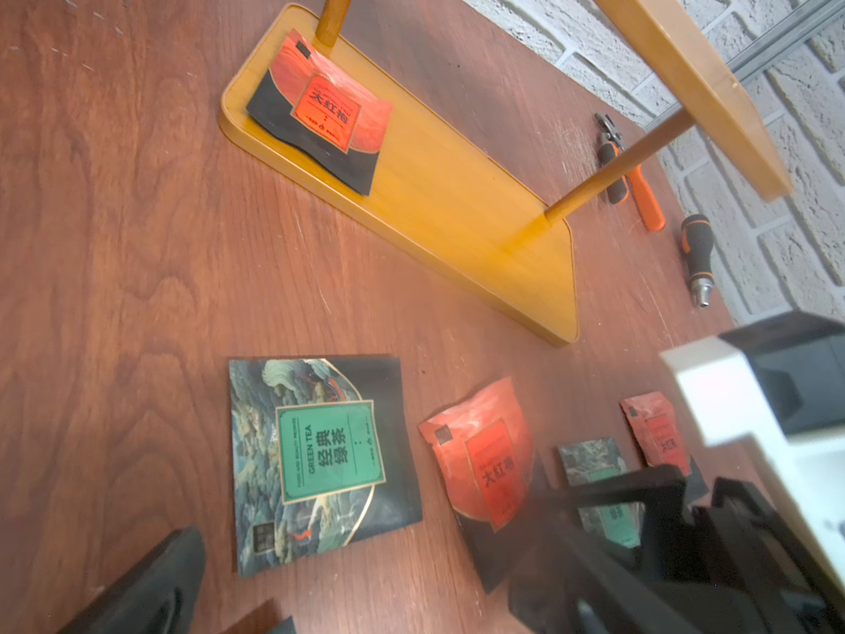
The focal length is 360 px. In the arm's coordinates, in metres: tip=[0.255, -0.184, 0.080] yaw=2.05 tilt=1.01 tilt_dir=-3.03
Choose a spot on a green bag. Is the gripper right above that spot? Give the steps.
Green bag: at (329, 465)
Where the gripper would land: (291, 529)
Error right in the image: about 0.015 m
Error up in the image: about 0.025 m
Image right, in the arm's axes = (cos(yaw), sin(yaw)) = (cos(2.05), sin(2.05)) = (-0.461, 0.887)
Image up, in the arm's axes = (-sin(yaw), cos(yaw)) = (-0.887, -0.461)
Move = error right * image right + error up * image up = 0.015 * (-0.461, 0.887) + 0.025 * (-0.887, -0.461) = (-0.029, 0.002) m
Goal = tip + move = (0.255, -0.184) + (-0.029, 0.002) = (0.226, -0.182) m
Distance to move = sqrt((-0.029)^2 + 0.002^2) = 0.029 m
Lined up (within 0.02 m)? 0.029 >= 0.02, so no
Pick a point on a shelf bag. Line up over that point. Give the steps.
Shelf bag: at (320, 112)
Where the gripper would land: (291, 529)
Error right in the image: about -0.009 m (measured parallel to the ground, though from here the point appears right of the landing spot)
Error up in the image: about 0.217 m
Image right, in the arm's axes = (cos(yaw), sin(yaw)) = (cos(2.05), sin(2.05)) = (-0.461, 0.887)
Image up, in the arm's axes = (-sin(yaw), cos(yaw)) = (-0.887, -0.461)
Move = error right * image right + error up * image up = -0.009 * (-0.461, 0.887) + 0.217 * (-0.887, -0.461) = (-0.188, -0.108) m
Goal = tip + move = (0.255, -0.184) + (-0.188, -0.108) = (0.067, -0.292) m
Distance to move = sqrt((-0.188)^2 + (-0.108)^2) = 0.217 m
Lined up before the move (within 0.02 m)? 0.217 >= 0.02, so no
